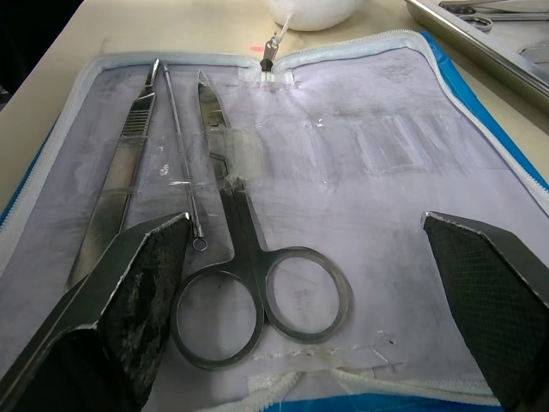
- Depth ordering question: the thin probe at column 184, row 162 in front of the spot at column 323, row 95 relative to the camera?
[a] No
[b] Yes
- b
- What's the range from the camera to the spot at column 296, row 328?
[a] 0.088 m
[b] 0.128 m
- a
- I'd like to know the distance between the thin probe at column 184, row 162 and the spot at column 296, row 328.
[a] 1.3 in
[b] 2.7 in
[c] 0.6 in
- b
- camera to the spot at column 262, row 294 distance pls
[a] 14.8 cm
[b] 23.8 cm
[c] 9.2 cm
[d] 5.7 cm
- c
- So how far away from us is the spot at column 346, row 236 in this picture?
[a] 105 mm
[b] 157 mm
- a
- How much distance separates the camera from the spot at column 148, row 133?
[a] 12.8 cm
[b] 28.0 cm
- a
